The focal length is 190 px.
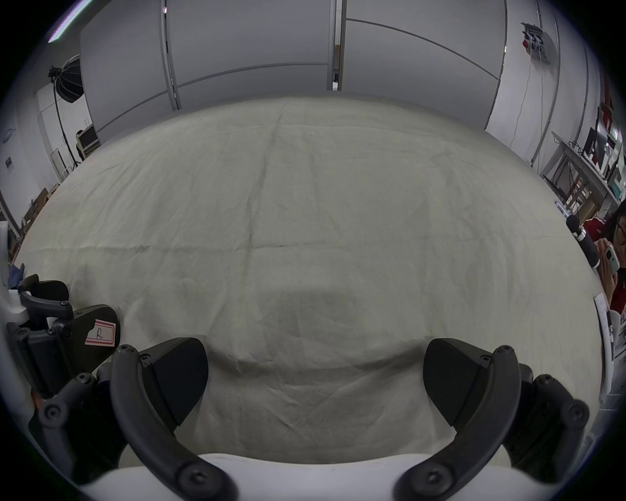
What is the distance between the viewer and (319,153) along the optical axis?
6.78 inches

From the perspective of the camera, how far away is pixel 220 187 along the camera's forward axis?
15.1cm

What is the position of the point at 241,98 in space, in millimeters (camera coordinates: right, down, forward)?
(-228, -485, 466)

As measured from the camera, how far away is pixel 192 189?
0.15 metres

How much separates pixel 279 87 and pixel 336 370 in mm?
1284

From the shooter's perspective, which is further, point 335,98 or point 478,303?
point 335,98

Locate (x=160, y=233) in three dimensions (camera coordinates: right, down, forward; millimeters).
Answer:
(-126, -14, 126)

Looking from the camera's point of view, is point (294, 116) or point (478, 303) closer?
point (478, 303)

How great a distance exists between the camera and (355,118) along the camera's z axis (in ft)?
0.86

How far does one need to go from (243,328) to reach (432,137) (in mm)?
366

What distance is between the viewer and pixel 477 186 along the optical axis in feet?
0.54

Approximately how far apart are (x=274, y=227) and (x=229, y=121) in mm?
274

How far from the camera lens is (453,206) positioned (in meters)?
0.15

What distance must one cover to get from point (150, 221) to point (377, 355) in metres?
0.20

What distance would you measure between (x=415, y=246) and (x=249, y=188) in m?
0.14

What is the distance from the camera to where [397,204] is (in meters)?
0.14

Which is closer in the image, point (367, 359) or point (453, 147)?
point (367, 359)

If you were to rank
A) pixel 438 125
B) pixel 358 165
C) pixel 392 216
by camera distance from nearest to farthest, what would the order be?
pixel 392 216 → pixel 358 165 → pixel 438 125

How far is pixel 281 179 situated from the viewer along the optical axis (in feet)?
0.51

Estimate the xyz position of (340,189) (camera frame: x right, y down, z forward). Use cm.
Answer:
(2.2, -4.8, 14.8)

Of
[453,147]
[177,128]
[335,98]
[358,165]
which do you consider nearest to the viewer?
[358,165]

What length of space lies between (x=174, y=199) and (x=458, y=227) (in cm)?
25.5

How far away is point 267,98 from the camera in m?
0.41
